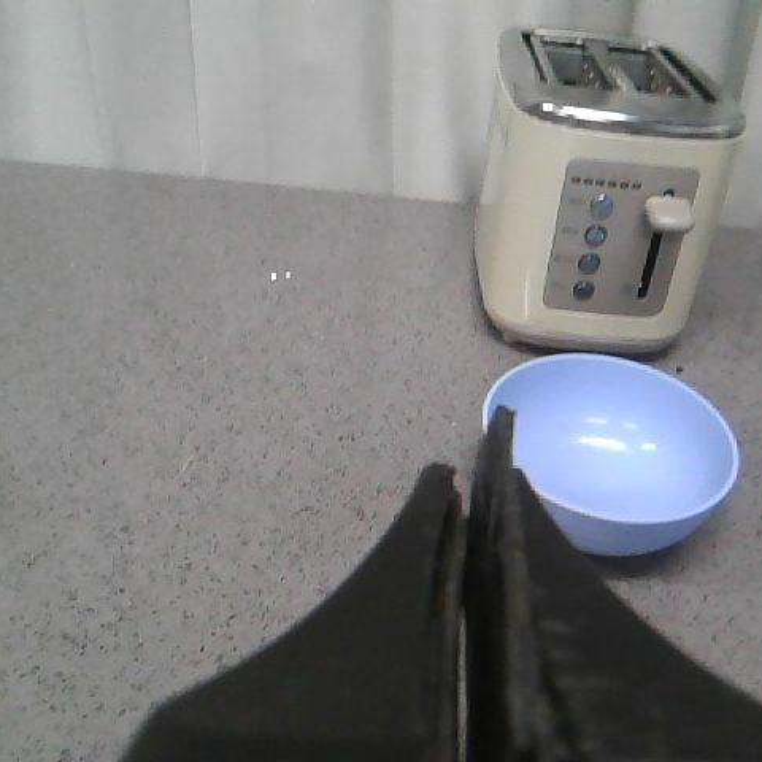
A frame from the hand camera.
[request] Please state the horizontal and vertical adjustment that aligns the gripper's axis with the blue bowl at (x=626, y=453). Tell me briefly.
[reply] Move 9 centimeters to the right and 14 centimeters down.
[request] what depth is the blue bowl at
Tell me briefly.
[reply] 46 centimeters or so.
